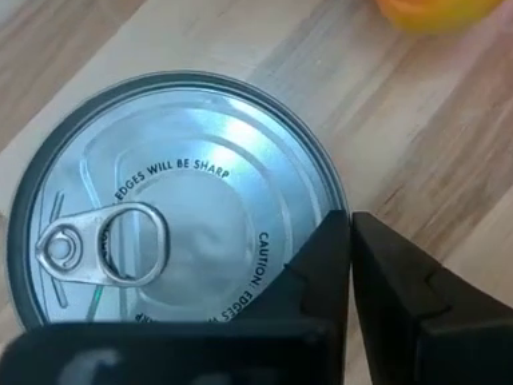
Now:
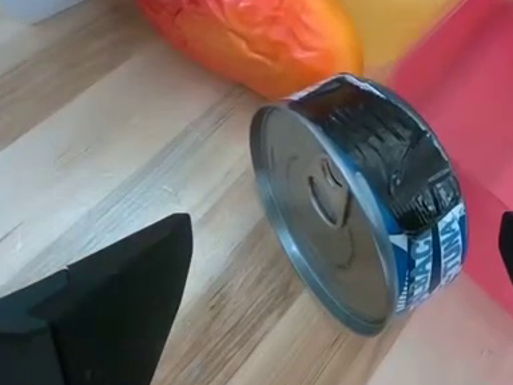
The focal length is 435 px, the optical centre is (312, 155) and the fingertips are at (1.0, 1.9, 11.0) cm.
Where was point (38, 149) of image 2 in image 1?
[164, 18]
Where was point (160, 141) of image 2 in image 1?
[299, 13]
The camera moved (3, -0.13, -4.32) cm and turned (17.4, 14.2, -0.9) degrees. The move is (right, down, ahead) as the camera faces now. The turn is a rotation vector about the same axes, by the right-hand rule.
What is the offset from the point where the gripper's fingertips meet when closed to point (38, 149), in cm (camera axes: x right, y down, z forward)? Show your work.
Match in image 1: (164, 18)
Lens distortion: small
With the camera's turn undone = (164, 18) rotated by (-17.4, -14.2, 0.9) degrees = (42, 144)
Shift in y = 144 − 149 = -5 px, too small to triangulate
Depth by eye ≈ 17.7 cm
Right of the camera ≈ -11.3 cm
Down from the camera ≈ -0.3 cm
From the fingertips = (right, down, depth) − fingertips = (-11.3, -0.3, 17.7) − (1.0, 1.9, 11.0) = (-12.3, -2.2, 6.7) cm
Would closing now pinch that exact spot? no
